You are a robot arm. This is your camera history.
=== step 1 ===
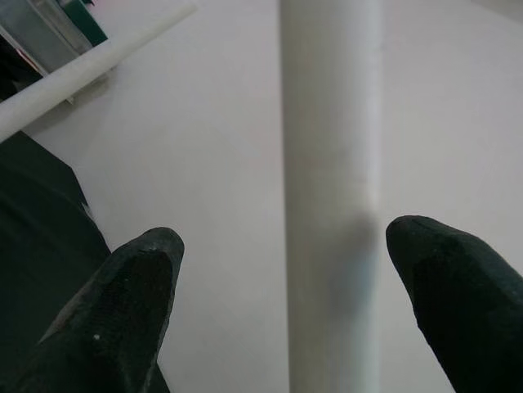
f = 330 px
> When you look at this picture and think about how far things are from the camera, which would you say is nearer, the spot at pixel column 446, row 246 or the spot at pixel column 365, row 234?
the spot at pixel column 446, row 246
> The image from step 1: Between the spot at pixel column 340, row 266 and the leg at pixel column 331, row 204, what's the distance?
2.5 centimetres
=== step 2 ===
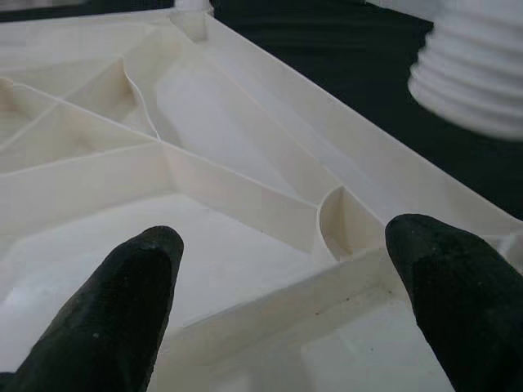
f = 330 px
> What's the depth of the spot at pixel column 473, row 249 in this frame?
7.2 centimetres
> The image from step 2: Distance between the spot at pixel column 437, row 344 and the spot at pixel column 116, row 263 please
7.2 centimetres
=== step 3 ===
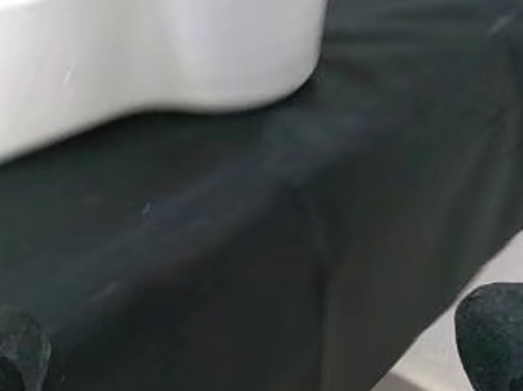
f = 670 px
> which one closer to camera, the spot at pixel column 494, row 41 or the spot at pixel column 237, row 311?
the spot at pixel column 237, row 311
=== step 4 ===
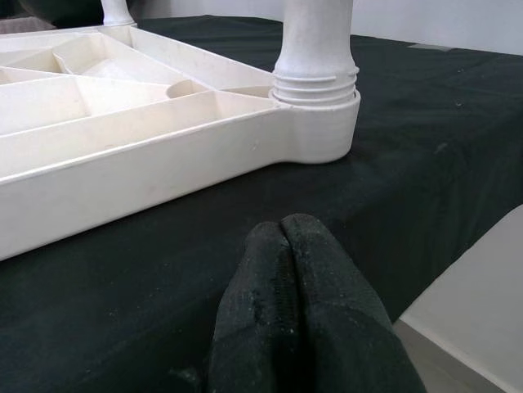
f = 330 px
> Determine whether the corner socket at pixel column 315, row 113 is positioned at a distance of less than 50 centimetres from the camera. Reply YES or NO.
YES
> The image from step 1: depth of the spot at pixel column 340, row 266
10.9 centimetres
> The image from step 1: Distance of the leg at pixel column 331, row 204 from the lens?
9.6 centimetres
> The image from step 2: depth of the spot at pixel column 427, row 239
8.0 centimetres
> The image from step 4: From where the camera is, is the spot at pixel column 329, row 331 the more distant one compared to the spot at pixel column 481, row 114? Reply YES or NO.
NO
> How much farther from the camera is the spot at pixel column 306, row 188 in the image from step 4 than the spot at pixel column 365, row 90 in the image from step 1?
9.6 centimetres
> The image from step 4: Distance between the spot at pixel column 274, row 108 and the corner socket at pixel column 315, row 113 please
3.0 centimetres
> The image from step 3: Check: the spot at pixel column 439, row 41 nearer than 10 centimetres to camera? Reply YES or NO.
NO
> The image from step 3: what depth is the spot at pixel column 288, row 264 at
19.2 centimetres
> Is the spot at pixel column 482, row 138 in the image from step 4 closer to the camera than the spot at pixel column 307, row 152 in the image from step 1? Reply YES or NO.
NO
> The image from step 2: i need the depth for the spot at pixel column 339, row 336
13.8 centimetres
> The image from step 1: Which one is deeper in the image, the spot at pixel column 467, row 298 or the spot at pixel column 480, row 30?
the spot at pixel column 480, row 30
